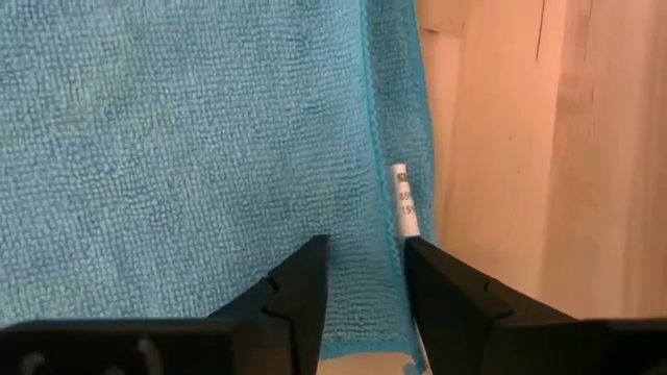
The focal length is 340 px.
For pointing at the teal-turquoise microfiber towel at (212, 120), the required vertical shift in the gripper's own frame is up.
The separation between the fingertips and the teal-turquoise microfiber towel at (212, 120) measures 6 cm.
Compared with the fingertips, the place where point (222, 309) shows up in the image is lower.
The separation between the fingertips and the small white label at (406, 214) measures 2 cm.
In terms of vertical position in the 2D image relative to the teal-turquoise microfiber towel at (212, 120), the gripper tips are further down.
